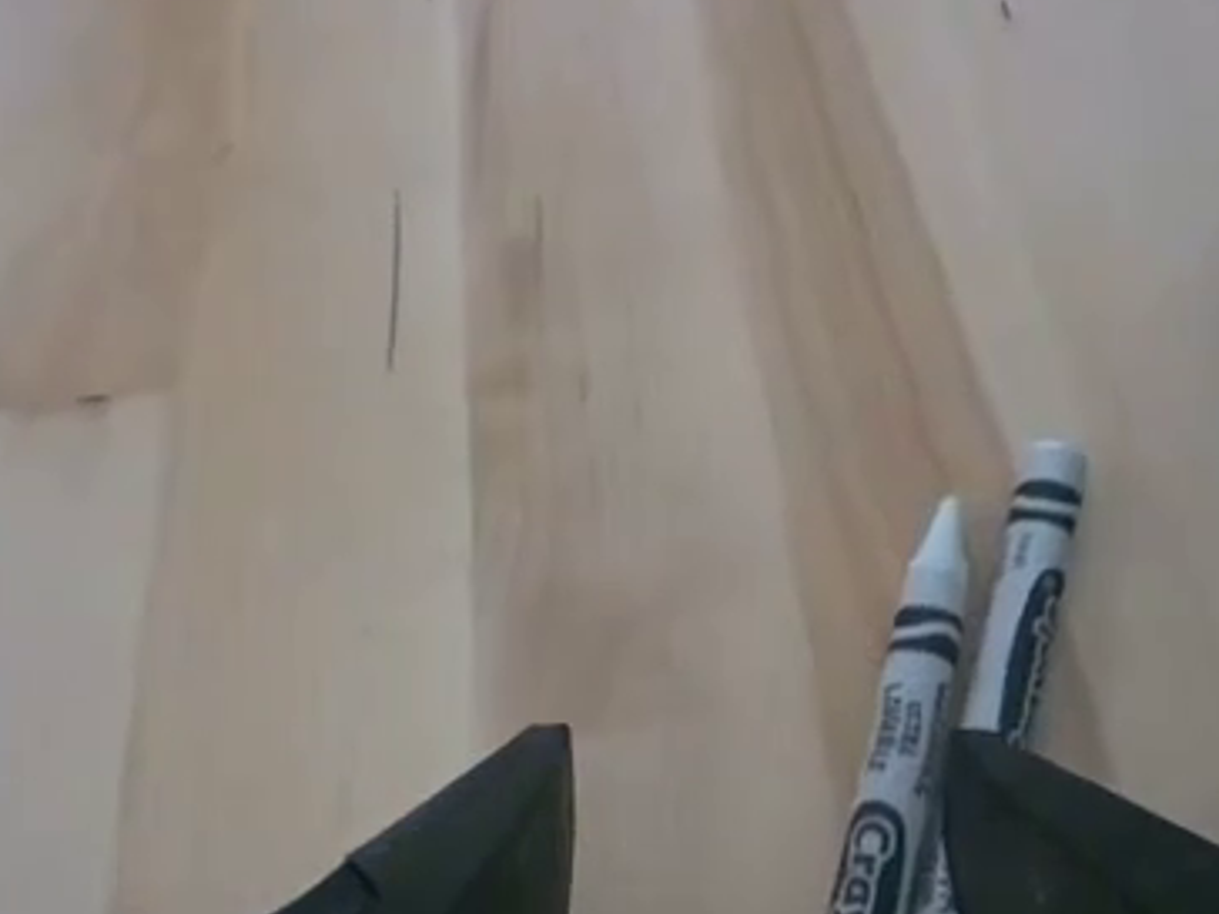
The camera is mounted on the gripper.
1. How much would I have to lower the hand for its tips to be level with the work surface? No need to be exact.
~22 mm
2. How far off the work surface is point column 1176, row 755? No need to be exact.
~0 mm
